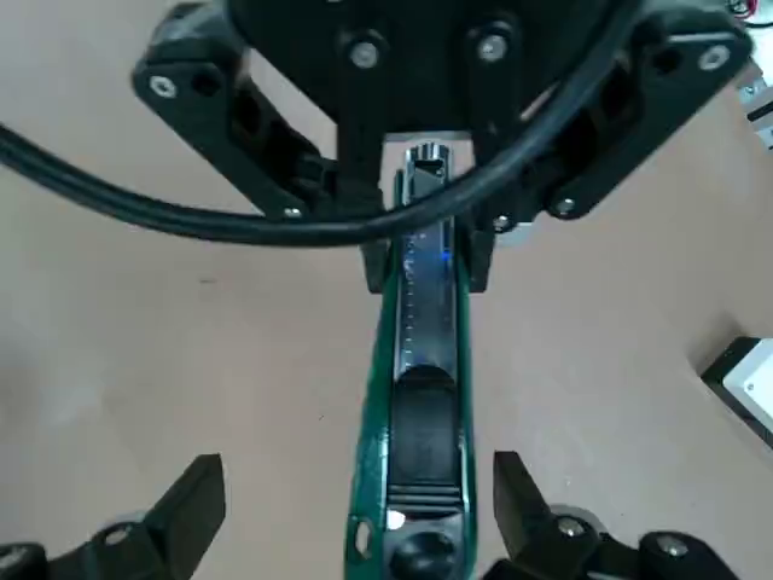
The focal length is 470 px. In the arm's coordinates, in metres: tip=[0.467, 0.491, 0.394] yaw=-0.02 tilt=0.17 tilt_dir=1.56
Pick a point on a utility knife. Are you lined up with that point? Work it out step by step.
Utility knife: pixel (416, 400)
Going straight down, the gripper lands at: (362, 455)
Offset right in the picture ≈ 0.017 m
Offset up in the picture ≈ 0.021 m
Picture right, in the arm's axes = (cos(yaw), sin(yaw)) = (cos(-0.02), sin(-0.02)) = (1.000, -0.020)
Picture up, in the arm's axes = (-sin(yaw), cos(yaw)) = (0.020, 1.000)
Move = offset right × picture right + offset up × picture up = 0.017 × (1.000, -0.020) + 0.021 × (0.020, 1.000) = (0.017, 0.021) m
Target = tip + move = (0.467, 0.491) + (0.017, 0.021) = (0.484, 0.512) m
Distance to move = √(0.017² + 0.021²) = 0.027 m
Lined up (within 0.02 m)? 0.027 ≥ 0.02, so no
